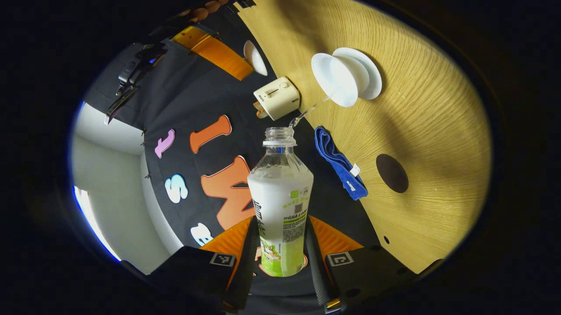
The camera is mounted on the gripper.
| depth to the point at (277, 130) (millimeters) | 108 |
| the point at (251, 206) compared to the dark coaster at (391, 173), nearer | dark coaster at (391, 173) |
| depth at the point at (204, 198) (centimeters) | 71 |
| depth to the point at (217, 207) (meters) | 0.68 |
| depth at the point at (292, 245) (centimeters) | 11 |
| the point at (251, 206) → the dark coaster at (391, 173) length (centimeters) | 60 |
